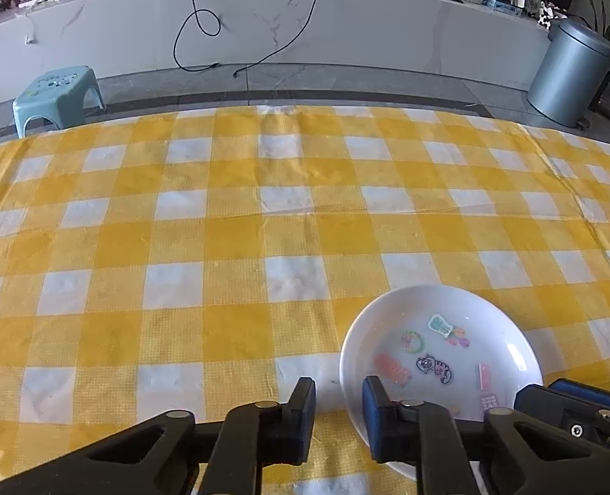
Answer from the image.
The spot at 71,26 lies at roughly 95.7 cm from the camera.
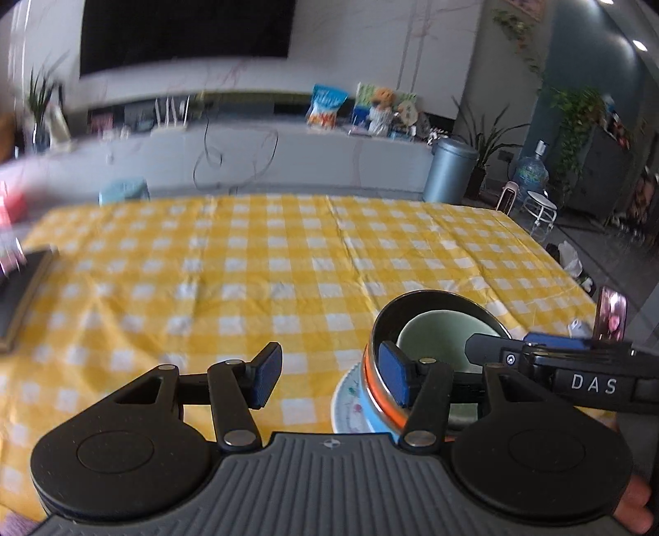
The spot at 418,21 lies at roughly 130.4 cm from the camera.
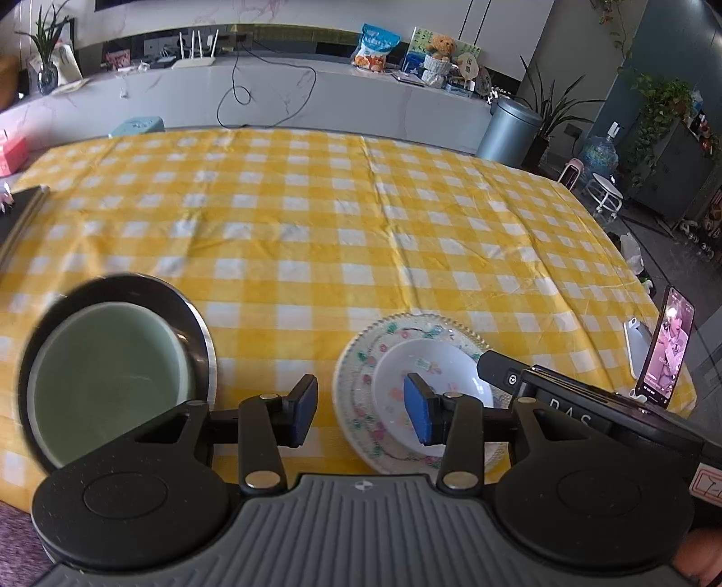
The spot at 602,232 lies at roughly 57.4 cm from the camera.
